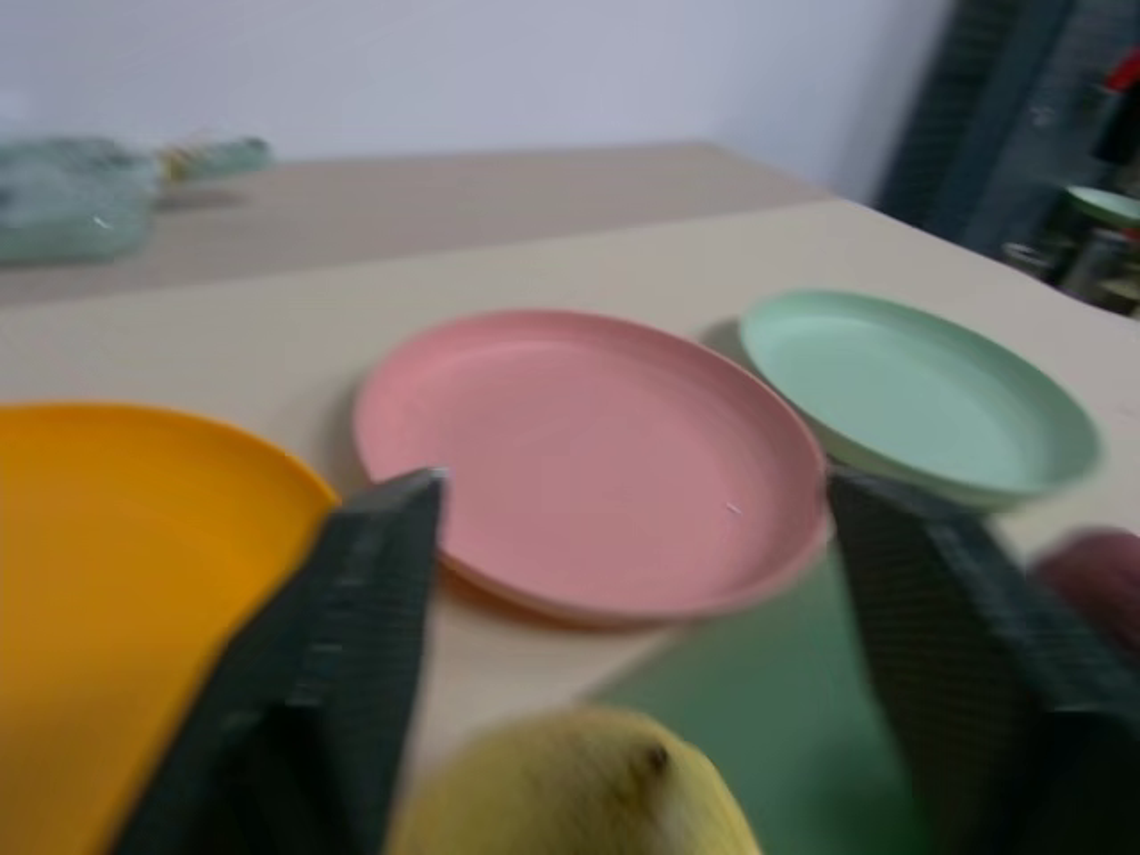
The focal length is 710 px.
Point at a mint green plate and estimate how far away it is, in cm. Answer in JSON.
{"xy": [909, 396], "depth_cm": 40.4}
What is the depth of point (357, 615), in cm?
6.7
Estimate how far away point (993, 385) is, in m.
0.42
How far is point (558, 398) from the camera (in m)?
0.34
